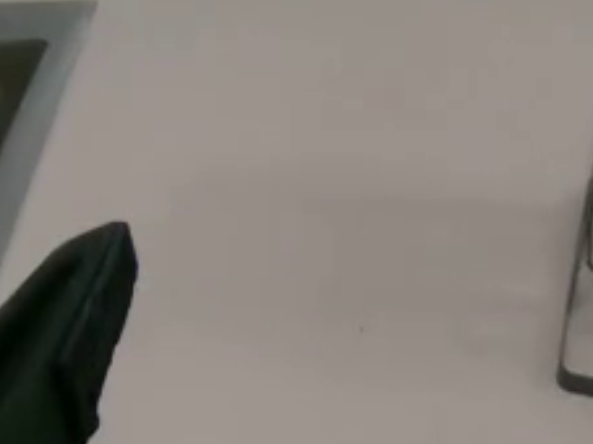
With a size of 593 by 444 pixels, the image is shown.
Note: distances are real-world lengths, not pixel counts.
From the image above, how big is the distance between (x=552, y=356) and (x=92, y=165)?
283 millimetres

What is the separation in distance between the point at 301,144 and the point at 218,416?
0.20m

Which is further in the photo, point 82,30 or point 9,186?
point 82,30

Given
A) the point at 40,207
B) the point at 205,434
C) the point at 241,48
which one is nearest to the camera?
the point at 205,434

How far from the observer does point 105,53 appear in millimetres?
610

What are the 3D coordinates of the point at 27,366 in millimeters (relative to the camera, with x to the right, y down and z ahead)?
(-31, 17, 103)

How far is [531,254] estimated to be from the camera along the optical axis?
1.379 feet

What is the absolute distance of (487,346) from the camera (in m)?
0.38

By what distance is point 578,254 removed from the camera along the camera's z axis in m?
0.40

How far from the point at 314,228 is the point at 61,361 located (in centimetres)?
34.7

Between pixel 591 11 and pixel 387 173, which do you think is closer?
pixel 387 173

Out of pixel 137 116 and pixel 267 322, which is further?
pixel 137 116

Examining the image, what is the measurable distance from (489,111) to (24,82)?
1.077 ft

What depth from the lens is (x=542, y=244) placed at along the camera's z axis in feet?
1.40

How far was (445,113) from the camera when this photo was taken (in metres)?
0.53

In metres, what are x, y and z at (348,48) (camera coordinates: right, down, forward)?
(0.038, -0.117, 0.598)

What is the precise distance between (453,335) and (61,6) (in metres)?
0.43

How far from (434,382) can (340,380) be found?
0.134ft

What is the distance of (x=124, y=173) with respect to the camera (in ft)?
1.64

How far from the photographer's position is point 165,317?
406mm

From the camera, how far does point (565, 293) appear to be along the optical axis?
1.301 feet

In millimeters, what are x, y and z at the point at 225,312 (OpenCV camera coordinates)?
(-32, 43, 406)

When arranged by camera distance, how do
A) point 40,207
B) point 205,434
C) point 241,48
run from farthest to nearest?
point 241,48 > point 40,207 > point 205,434
